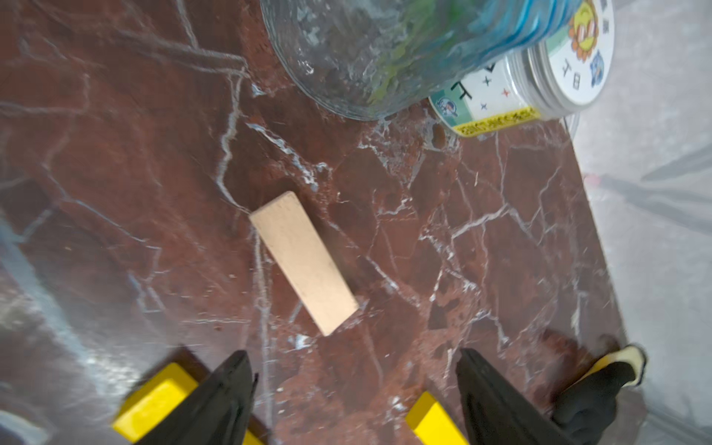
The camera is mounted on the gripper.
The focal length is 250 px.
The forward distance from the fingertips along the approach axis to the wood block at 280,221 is 7.1 centimeters.
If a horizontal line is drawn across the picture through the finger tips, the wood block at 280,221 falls above it.
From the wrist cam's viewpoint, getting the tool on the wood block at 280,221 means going up.
